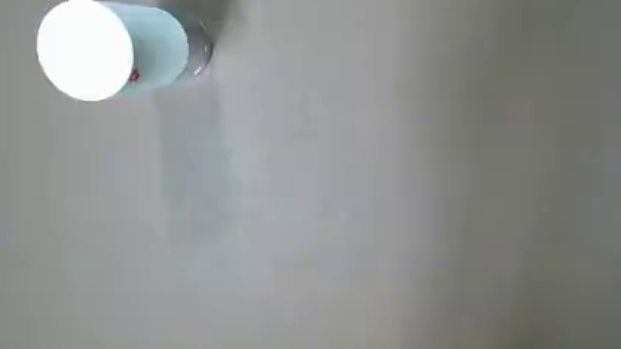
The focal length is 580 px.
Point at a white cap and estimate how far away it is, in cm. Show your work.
Location: (85, 48)
Opposite edges: (85, 0), (85, 100)
Size in the image = 100 - 0 = 100 px
True size ≈ 5.8 cm
Depth = focal length * true size / size in the image = 580 * 5.8 / 100 = 33.6 cm
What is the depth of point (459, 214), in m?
0.549
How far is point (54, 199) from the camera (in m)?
0.560
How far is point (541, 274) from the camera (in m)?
0.563
